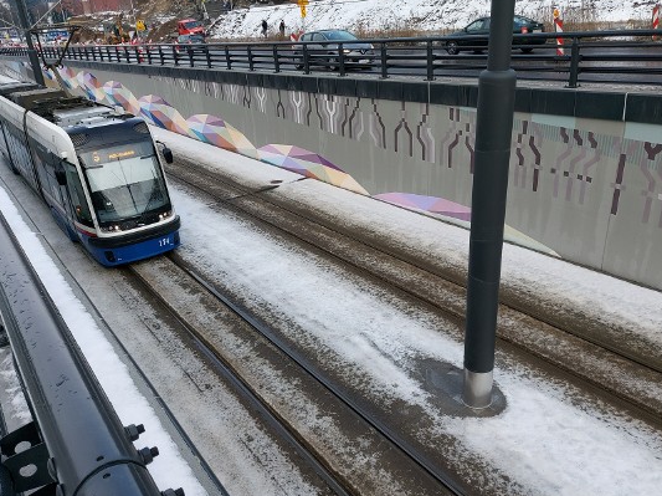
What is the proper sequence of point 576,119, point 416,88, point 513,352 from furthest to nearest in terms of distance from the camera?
1. point 416,88
2. point 576,119
3. point 513,352

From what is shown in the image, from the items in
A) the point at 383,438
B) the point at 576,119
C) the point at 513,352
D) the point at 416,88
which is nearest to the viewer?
the point at 383,438

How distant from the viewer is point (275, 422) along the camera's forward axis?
662 cm

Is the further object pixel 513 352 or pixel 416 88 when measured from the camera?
pixel 416 88

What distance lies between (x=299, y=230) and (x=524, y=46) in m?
6.19

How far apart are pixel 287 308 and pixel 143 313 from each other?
2.58m

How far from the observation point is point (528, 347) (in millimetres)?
7750

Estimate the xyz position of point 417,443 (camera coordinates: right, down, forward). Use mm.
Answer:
(1020, 2286, 6194)

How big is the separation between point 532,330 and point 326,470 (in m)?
4.08

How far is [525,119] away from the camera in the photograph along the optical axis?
10155 millimetres

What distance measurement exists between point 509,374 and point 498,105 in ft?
12.7

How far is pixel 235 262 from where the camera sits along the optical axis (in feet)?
36.5

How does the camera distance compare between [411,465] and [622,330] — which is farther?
[622,330]

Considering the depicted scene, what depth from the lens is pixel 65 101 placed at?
14.6 metres

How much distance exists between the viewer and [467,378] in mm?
6586

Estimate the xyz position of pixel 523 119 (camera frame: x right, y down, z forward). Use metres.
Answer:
(3.76, -2.50, 10.20)

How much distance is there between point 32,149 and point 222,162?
22.8 feet

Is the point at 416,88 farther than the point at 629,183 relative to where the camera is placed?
Yes

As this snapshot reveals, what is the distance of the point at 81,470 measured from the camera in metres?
1.76

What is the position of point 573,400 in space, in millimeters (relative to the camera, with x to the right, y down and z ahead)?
(3077, 1939, 6684)

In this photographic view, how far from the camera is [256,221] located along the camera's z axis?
1334 centimetres

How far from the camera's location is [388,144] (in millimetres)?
13579

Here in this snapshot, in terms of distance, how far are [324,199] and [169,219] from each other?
4.92m
